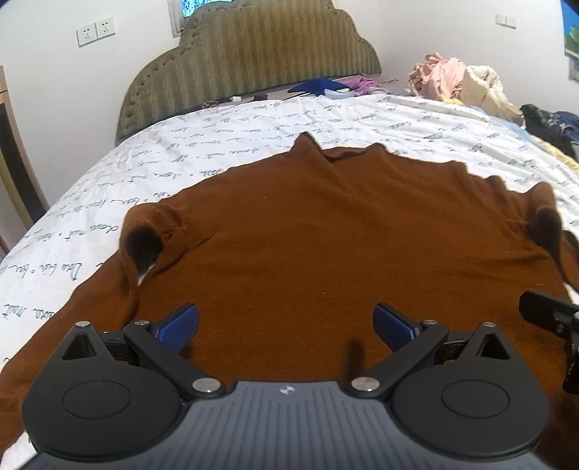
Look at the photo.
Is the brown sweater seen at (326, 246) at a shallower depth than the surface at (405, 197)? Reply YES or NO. YES
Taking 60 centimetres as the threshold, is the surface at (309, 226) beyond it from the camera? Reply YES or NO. NO
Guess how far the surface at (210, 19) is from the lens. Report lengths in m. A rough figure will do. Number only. 0.92
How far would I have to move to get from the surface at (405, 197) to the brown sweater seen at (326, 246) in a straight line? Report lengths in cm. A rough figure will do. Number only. 13
